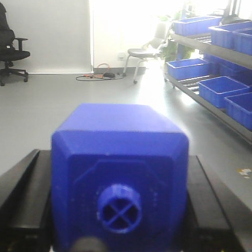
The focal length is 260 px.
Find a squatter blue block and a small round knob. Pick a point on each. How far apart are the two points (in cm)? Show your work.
Squatter blue block: pixel (119, 151), depth ~ 7.4 cm
Small round knob: pixel (119, 209), depth ~ 7.2 cm
Gap across the image ~ 1.6 cm
Depth gap = 7.4 - 7.2 = 0.2 cm
Total distance = sqrt(gap across the image**2 + depth gap**2) = sqrt(1.6**2 + 0.2**2) = 1.6 cm
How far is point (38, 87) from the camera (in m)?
3.27
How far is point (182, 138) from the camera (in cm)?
8.0
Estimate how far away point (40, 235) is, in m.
0.07
